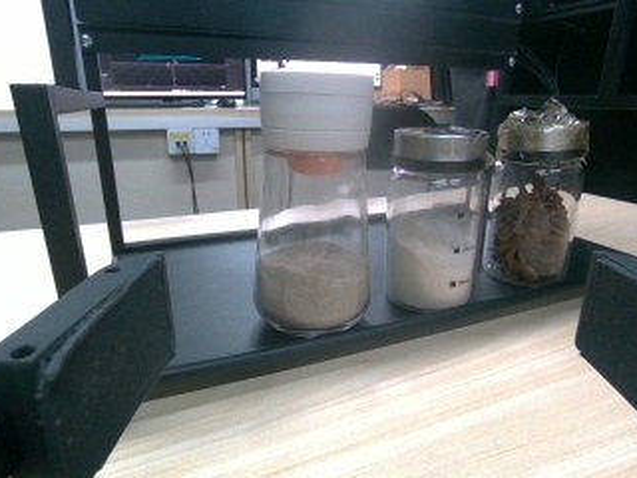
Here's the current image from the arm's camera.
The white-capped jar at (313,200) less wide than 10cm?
Yes
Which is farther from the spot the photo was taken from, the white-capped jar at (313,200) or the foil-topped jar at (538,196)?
The foil-topped jar
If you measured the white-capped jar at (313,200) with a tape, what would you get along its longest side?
Around 13.8cm
